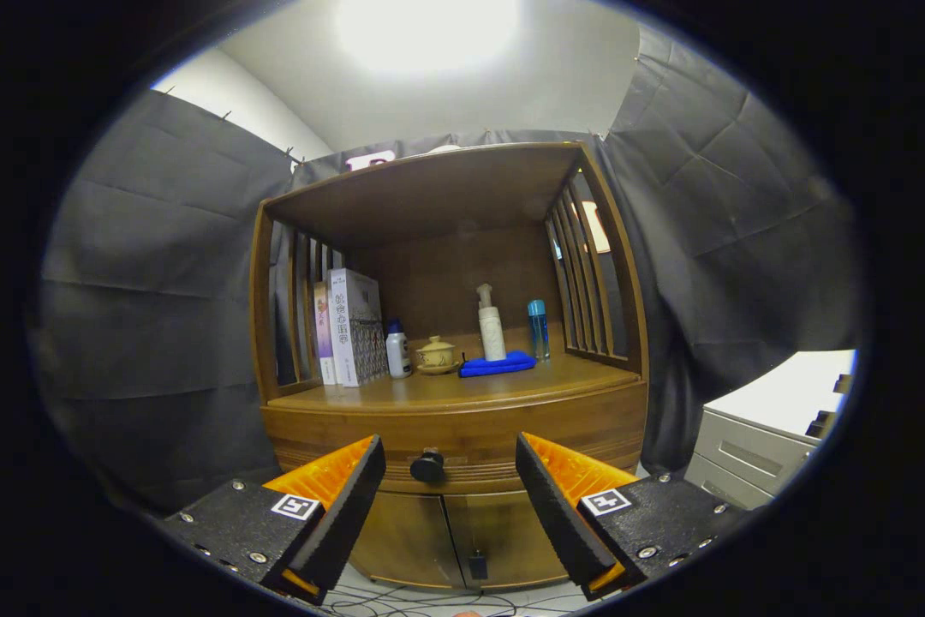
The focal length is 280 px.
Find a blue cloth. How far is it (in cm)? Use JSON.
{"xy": [519, 361], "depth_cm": 47.7}
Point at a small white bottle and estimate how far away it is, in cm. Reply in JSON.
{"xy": [489, 314], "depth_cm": 57.0}
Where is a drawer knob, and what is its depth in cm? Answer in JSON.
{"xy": [427, 465], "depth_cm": 26.2}
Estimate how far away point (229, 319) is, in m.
0.796
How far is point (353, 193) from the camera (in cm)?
40.4
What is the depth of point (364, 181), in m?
0.374
